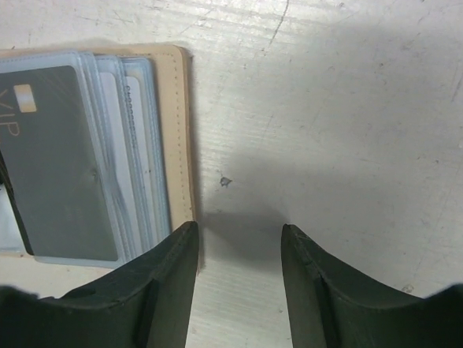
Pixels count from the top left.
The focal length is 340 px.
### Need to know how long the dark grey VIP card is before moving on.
86 mm

